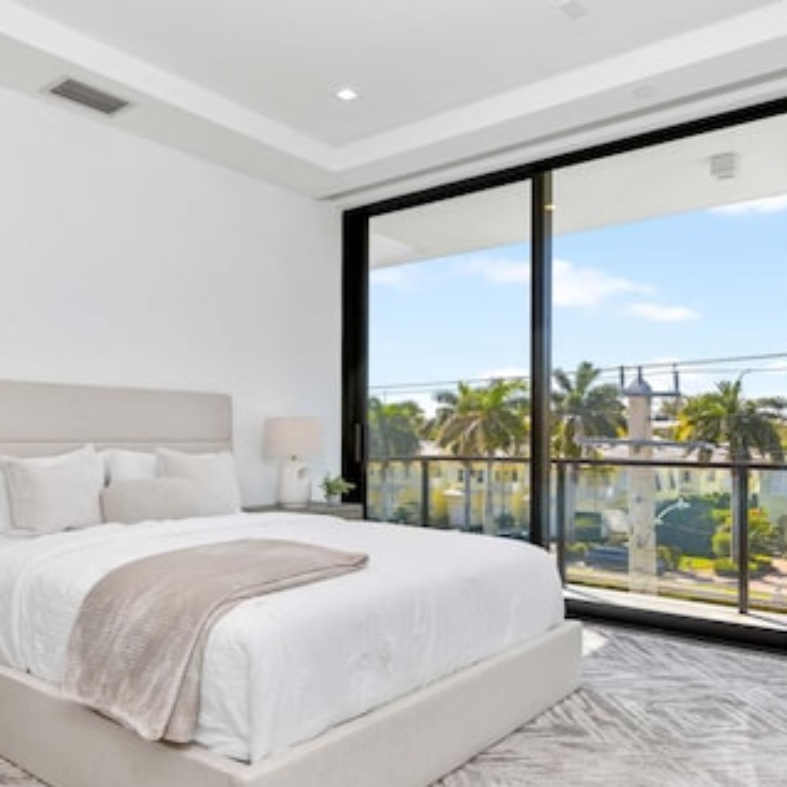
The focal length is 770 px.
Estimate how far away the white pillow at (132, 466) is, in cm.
389.8
